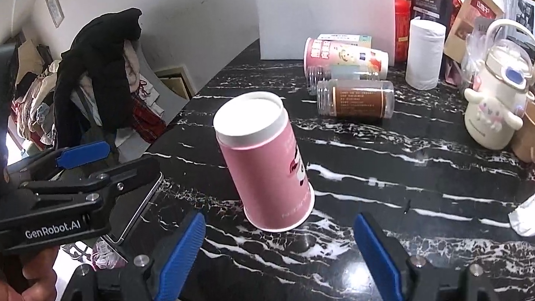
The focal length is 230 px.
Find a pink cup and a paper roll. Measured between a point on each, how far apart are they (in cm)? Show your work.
Pink cup: at (256, 140), depth ≈ 17.0 cm
Paper roll: at (427, 35), depth ≈ 30.1 cm
Gap across the image ≈ 34.4 cm
Depth gap = 30.1 − 17.0 = 13.1 cm
Distance = √(gap across the image² + depth gap²) = √(34.4² + 13.1²) = 36.8 cm
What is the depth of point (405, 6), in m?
0.37
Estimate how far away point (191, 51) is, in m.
0.94
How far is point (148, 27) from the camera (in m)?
0.89
